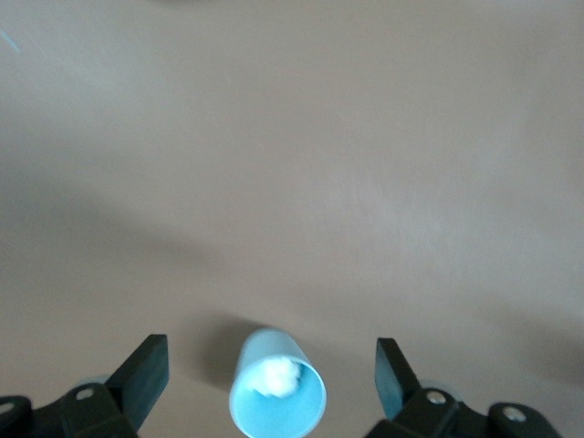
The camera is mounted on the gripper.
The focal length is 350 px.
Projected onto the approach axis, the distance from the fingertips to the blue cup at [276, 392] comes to 15.6 cm.
